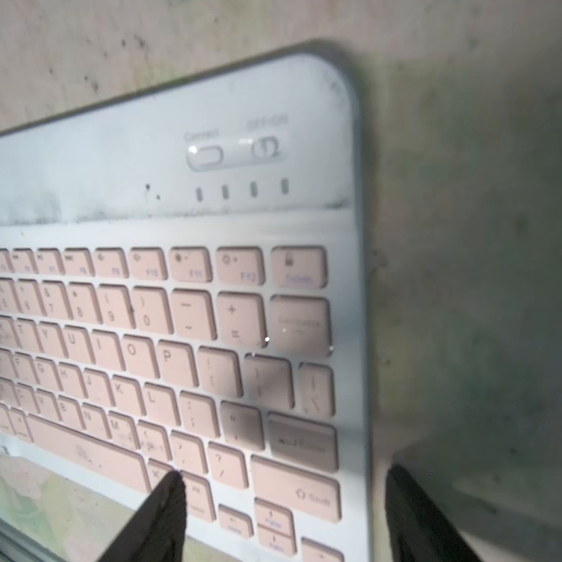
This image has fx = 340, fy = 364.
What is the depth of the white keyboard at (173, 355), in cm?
11.2
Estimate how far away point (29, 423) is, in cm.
18.1
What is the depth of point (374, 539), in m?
0.106
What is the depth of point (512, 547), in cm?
8.6
